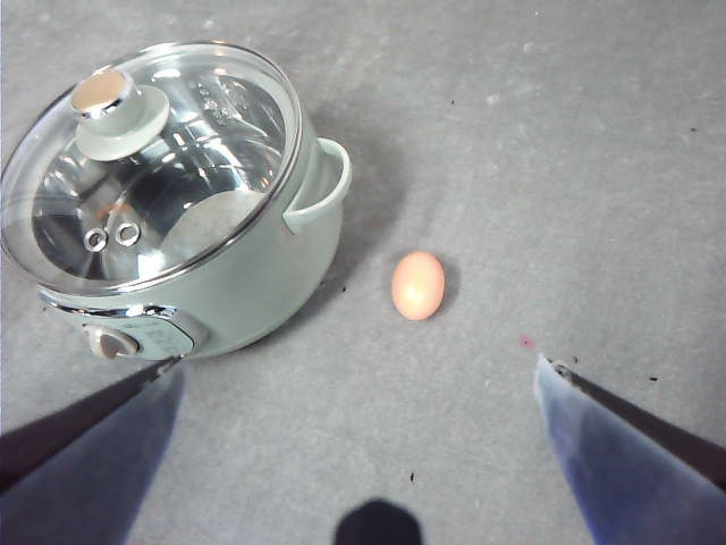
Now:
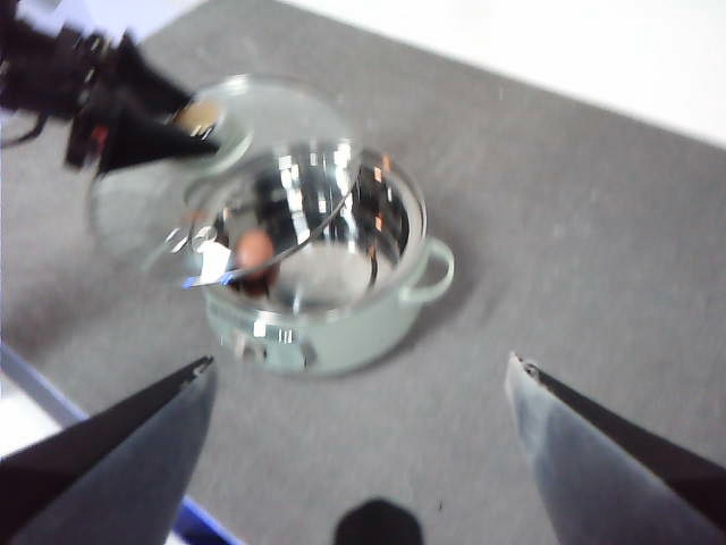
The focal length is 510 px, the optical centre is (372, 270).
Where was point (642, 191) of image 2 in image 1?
[584, 27]
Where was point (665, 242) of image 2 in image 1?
[624, 78]
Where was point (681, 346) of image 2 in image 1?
[671, 195]
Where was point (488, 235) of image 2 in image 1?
[410, 128]
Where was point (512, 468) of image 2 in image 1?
[493, 400]
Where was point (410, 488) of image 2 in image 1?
[371, 460]
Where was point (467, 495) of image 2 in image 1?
[445, 449]
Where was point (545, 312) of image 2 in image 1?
[496, 200]
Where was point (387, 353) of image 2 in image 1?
[314, 302]
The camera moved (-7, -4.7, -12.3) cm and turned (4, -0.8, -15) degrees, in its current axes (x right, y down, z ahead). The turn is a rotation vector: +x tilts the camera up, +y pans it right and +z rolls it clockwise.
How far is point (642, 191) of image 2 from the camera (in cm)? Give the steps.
Match in image 1: (584, 27)
Lens distortion: small
Without the rotation = (584, 27) rotated by (-4, 0.8, 15) degrees = (637, 129)
Parallax in y = 129 - 191 = -62 px
Pixels from centre = 129 - 270 = -141 px
Depth = (focal length * move down - pixels from centre * move ahead) / parallax = (510 * (-4.7) - (-141) * (-12.3)) / (-62) = (-2397 - 1734.3) / (-62) = -4131.3 / (-62) = 66.6 cm
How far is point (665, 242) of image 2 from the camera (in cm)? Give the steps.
Match in image 1: (624, 78)
Lens distortion: small
Without the rotation = (624, 78) rotated by (-4, 0.8, 15) degrees = (664, 187)
Parallax in y = 187 - 242 = -55 px
Pixels from centre = 187 - 270 = -83 px
Depth = (focal length * move down - pixels from centre * move ahead) / parallax = (510 * (-4.7) - (-83) * (-12.3)) / (-55) = (-2397 - 1020.9) / (-55) = -3417.9 / (-55) = 62.1 cm
